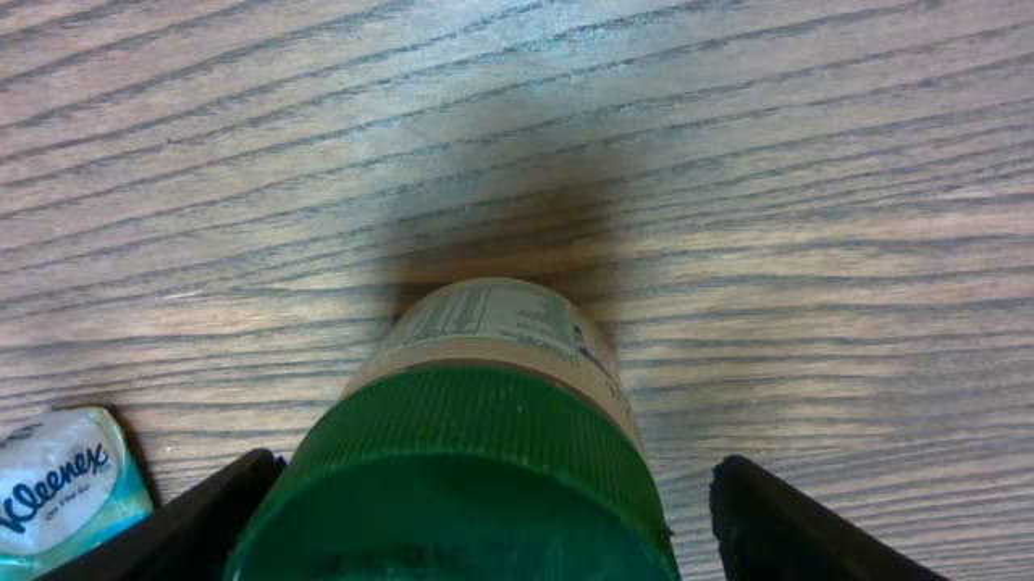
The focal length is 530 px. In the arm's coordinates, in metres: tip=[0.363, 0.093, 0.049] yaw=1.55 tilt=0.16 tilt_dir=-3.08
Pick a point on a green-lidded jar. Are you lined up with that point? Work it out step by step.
Green-lidded jar: at (464, 476)
Where the gripper would land: (515, 357)
Offset right in the picture: about -0.005 m
Offset up in the picture: about 0.021 m (as if seen from straight overhead; perspective puts the point's pixel below the landing spot)
Picture right, in the arm's axes = (cos(yaw), sin(yaw)) = (cos(1.55), sin(1.55)) = (0.021, 1.000)
Picture up, in the arm's axes = (-sin(yaw), cos(yaw)) = (-1.000, 0.021)
Move = offset right * picture right + offset up * picture up = -0.005 * (0.021, 1.000) + 0.021 * (-1.000, 0.021) = (-0.021, -0.005) m
Goal = tip + move = (0.363, 0.093) + (-0.021, -0.005) = (0.342, 0.088) m
Distance to move = sqrt((-0.021)^2 + (-0.005)^2) = 0.022 m
Lined up (within 0.02 m)? 0.022 >= 0.02, so no
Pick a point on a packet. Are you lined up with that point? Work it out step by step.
Packet: at (73, 493)
Where the gripper would land: (515, 357)
Offset right in the picture: about -0.117 m
Offset up in the picture: about -0.032 m
Picture right, in the arm's axes = (cos(yaw), sin(yaw)) = (cos(1.55), sin(1.55)) = (0.021, 1.000)
Picture up, in the arm's axes = (-sin(yaw), cos(yaw)) = (-1.000, 0.021)
Move = offset right * picture right + offset up * picture up = -0.117 * (0.021, 1.000) + (-0.032) * (-1.000, 0.021) = (0.030, -0.118) m
Goal = tip + move = (0.363, 0.093) + (0.030, -0.118) = (0.393, -0.025) m
Distance to move = sqrt(0.030^2 + (-0.118)^2) = 0.122 m
Lined up (within 0.02 m)? 0.122 >= 0.02, so no
